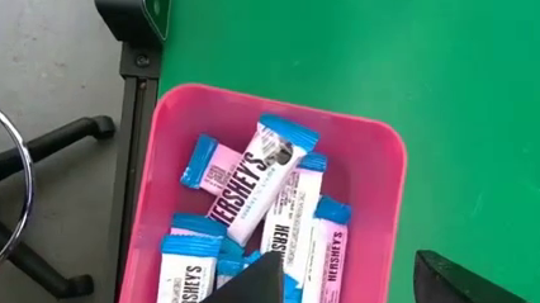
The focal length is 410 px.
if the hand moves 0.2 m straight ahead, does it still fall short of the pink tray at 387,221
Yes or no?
No
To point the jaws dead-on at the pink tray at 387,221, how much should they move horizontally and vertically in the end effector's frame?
Right 0.030 m; down 0.030 m
